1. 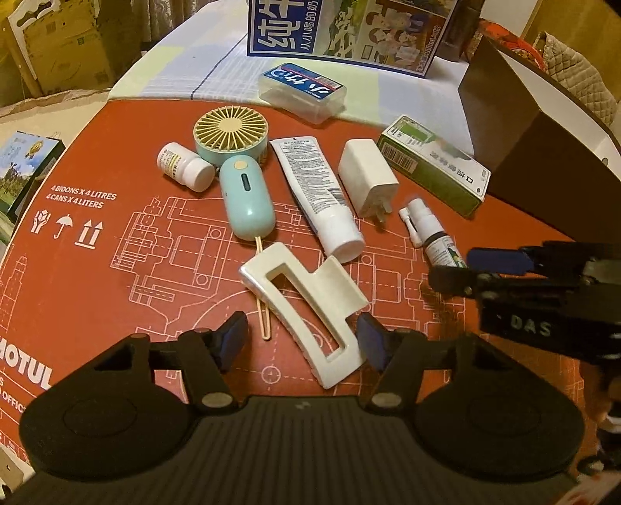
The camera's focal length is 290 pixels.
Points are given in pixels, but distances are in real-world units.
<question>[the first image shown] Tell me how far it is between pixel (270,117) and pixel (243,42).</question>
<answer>~8.1 inches</answer>
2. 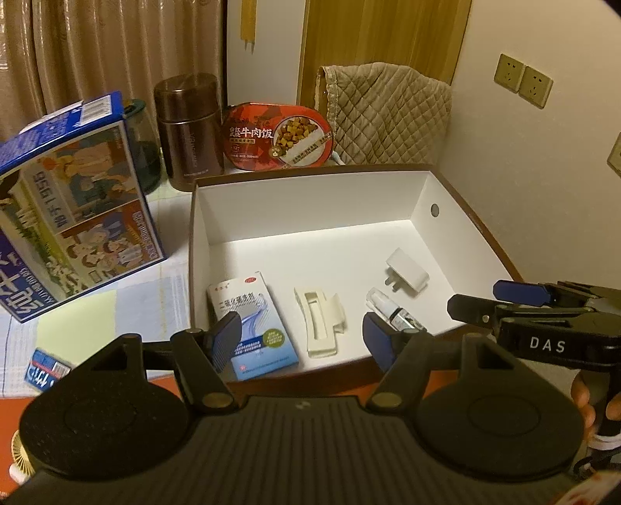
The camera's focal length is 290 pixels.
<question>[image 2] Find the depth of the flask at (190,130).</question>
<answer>~16.4 inches</answer>
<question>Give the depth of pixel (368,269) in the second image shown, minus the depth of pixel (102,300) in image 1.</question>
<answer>9.2 inches</answer>
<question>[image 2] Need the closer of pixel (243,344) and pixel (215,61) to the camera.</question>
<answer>pixel (243,344)</answer>
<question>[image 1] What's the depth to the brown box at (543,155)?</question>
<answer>~7.9 inches</answer>
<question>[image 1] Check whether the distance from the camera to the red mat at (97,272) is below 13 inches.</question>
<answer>yes</answer>
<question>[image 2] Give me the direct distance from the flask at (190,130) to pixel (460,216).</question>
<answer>~16.8 inches</answer>
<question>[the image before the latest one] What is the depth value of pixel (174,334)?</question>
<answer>~6.6 inches</answer>
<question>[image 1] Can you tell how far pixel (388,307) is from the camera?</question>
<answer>~7.8 inches</answer>
